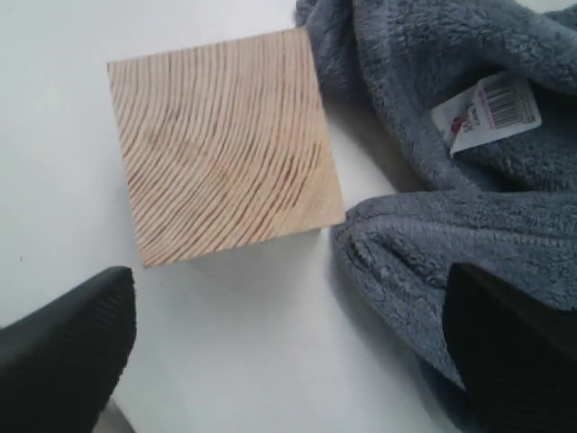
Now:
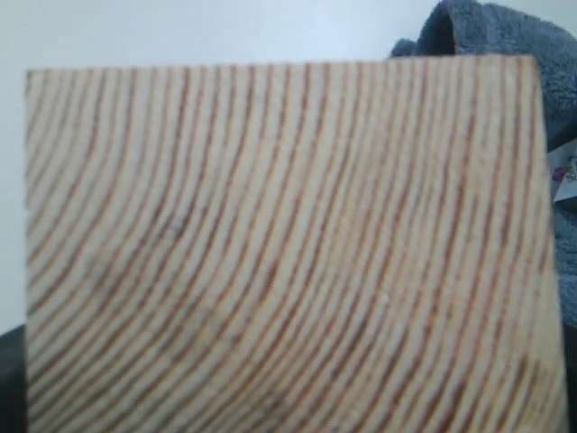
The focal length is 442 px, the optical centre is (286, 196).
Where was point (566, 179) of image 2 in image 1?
[463, 129]
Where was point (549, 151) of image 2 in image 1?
[447, 99]
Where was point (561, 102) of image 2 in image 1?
[449, 37]
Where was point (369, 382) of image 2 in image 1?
moved
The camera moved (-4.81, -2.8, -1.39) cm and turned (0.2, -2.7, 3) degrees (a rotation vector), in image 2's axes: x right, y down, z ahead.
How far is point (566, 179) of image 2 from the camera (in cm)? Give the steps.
Same point in image 1: (463, 129)
Lens distortion: small
With the camera's turn undone = (463, 129) rotated by (-0.2, 2.7, -3) degrees = (484, 119)
Disparity in x = 484 - 566 = -82 px
Pixels from centre = 484 - 286 = 198 px
Depth = (focal length * move right - pixels from centre * move ahead) / disparity = (442 * (-4.81) - 198 * (-1.39)) / (-82) = (-2126.02 - (-275.22)) / (-82) = -1850.8 / (-82) = 22.6 cm
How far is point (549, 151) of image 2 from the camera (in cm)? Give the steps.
Same point in image 1: (447, 99)
Lens distortion: small
With the camera's turn undone = (447, 99) rotated by (-0.2, 2.7, -3) degrees = (465, 90)
Disparity in x = 465 - 549 = -84 px
Pixels from centre = 465 - 286 = 179 px
Depth = (focal length * move right - pixels from centre * move ahead) / disparity = (442 * (-4.81) - 179 * (-1.39)) / (-84) = (-2126.02 - (-248.81)) / (-84) = -1877.21 / (-84) = 22.3 cm
